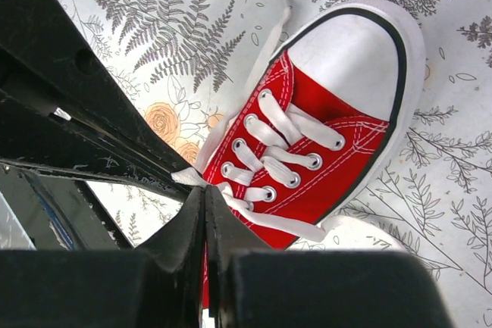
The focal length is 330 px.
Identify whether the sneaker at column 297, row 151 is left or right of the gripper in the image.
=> Right.
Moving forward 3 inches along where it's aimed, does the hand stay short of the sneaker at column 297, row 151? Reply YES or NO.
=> NO.
